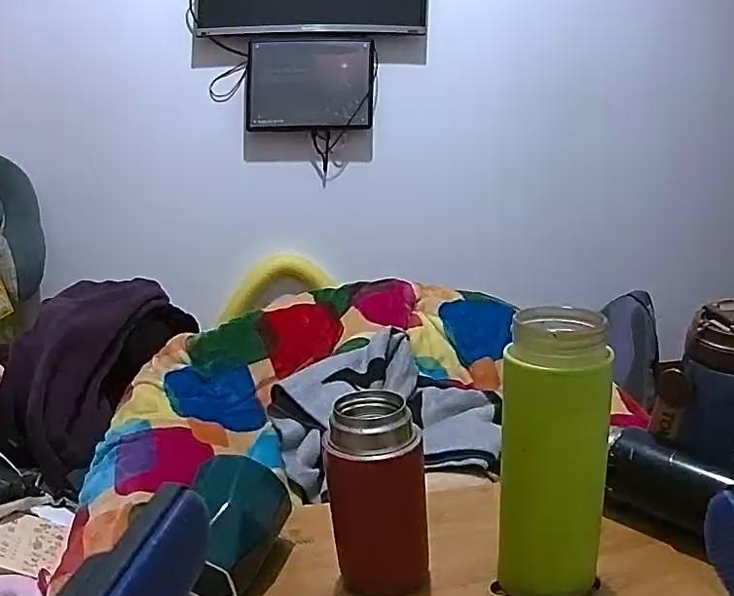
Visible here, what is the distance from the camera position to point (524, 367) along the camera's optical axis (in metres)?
0.306

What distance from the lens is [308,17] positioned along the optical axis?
1.782 m

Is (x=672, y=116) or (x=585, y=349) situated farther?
(x=672, y=116)

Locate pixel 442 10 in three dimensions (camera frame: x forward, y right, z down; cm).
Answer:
(186.8, 22.8, -98.4)

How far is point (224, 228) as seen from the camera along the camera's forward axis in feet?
6.498

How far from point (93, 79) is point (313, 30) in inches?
30.28

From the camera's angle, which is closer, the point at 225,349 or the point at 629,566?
the point at 629,566

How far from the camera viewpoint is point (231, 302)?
6.705 ft

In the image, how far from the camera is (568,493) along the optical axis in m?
0.311

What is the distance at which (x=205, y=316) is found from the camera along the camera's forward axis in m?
2.047

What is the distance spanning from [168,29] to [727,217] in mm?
2279

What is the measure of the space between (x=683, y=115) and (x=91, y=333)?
2.169m

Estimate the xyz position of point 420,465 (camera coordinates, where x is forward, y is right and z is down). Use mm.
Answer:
(346, 30, 99)

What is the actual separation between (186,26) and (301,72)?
44.2cm

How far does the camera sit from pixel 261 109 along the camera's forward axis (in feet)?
6.018

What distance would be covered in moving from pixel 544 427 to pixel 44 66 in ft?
6.902

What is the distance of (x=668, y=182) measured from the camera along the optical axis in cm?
210.2

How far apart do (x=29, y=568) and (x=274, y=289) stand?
1436mm

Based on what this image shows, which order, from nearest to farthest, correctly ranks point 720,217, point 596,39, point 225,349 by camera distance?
point 225,349 < point 596,39 < point 720,217

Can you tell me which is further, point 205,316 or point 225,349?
point 205,316

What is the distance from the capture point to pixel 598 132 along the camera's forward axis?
2027mm

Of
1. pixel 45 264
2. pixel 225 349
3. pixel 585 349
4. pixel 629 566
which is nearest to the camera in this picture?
pixel 585 349

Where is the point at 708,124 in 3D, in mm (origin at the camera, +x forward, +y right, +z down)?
(2059, 1349, -725)
